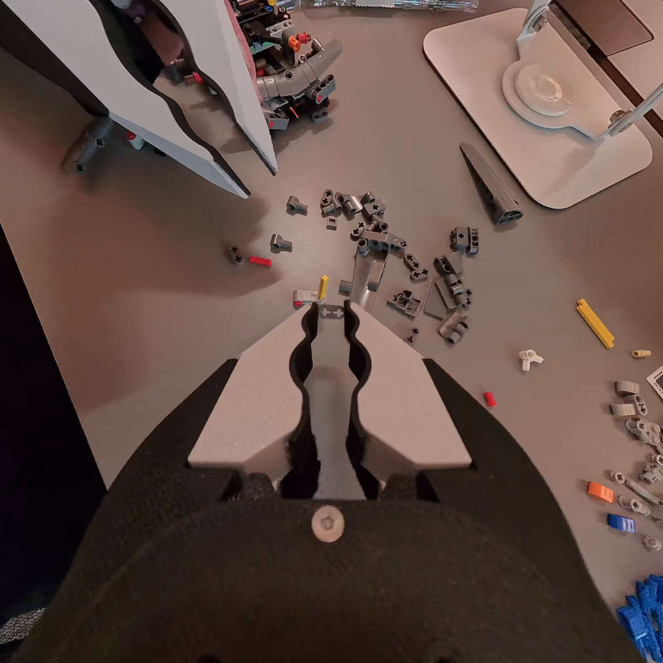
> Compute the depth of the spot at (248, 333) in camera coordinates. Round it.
Maybe 8 in.
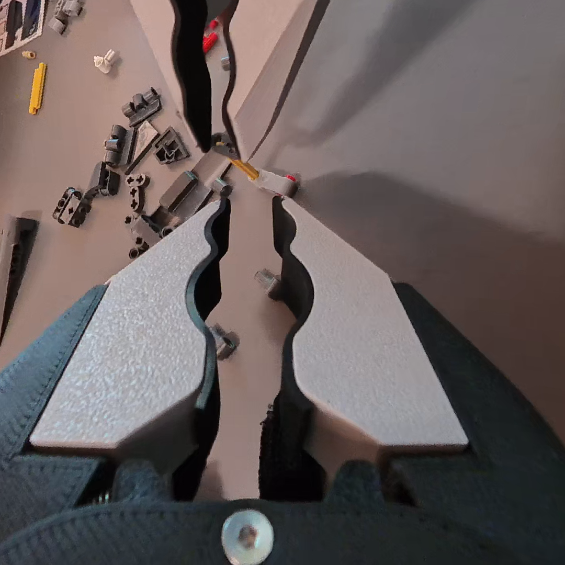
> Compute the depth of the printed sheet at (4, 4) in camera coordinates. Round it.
Maybe 14 in.
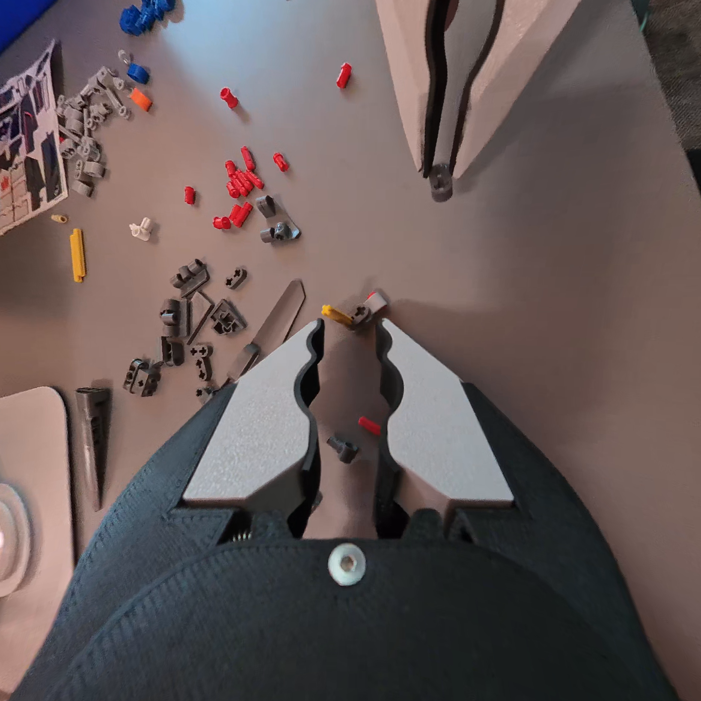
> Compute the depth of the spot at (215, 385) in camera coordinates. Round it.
Maybe 7 in.
